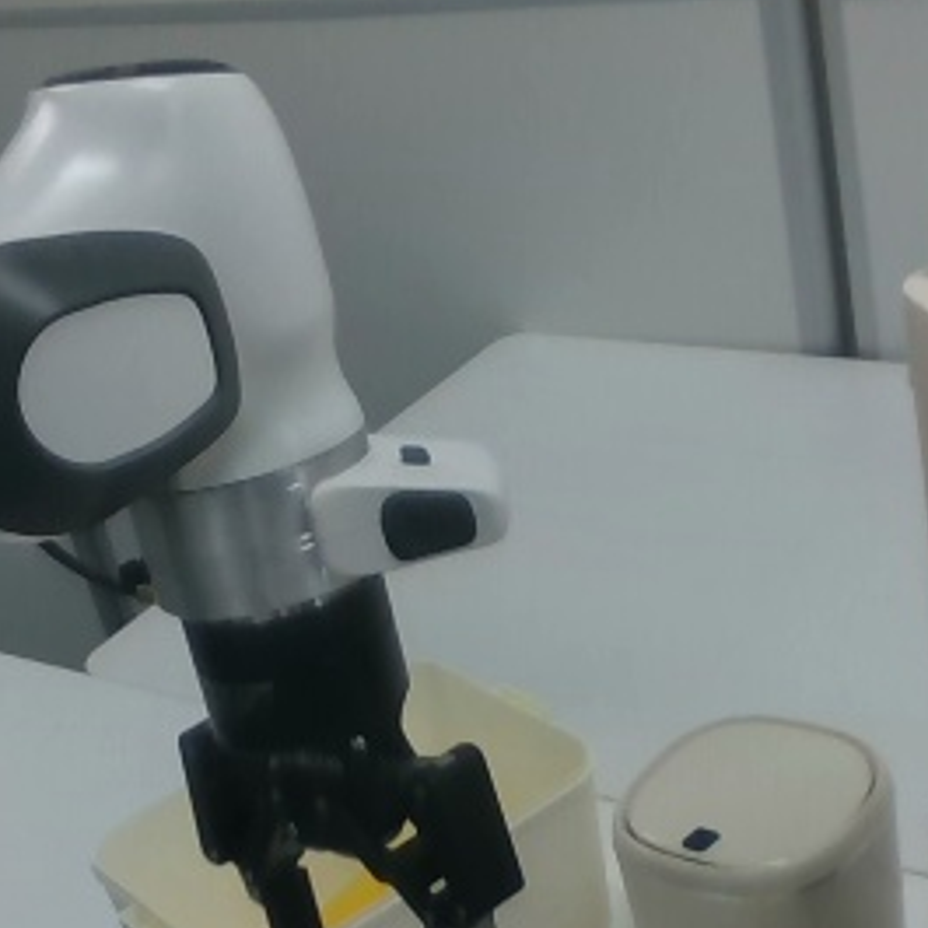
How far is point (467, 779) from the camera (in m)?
0.742
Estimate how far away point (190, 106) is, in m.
0.660
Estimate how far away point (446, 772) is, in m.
0.736
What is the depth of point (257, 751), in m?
0.748
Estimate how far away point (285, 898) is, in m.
0.839
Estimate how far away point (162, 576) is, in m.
0.728
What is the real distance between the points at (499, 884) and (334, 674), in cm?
9.6
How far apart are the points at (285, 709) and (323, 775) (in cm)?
4.3
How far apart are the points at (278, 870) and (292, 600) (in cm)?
14.6
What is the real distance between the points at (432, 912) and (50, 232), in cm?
27.3
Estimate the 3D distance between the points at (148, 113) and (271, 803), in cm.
25.5
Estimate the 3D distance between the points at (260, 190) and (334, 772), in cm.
20.8
